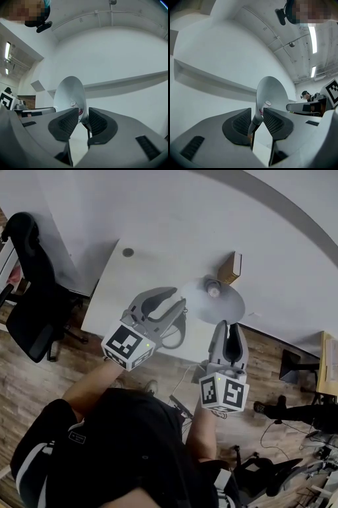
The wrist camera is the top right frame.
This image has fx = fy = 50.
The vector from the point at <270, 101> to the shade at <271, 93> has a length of 3cm.
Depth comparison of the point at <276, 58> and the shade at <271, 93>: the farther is the point at <276, 58>.
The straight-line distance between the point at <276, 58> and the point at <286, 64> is 71cm.
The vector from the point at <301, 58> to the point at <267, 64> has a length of 227cm.
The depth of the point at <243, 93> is 66cm.
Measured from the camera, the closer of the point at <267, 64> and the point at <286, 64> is the point at <267, 64>.
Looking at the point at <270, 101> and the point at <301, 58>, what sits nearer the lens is the point at <270, 101>.
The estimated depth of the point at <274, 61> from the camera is 136cm.
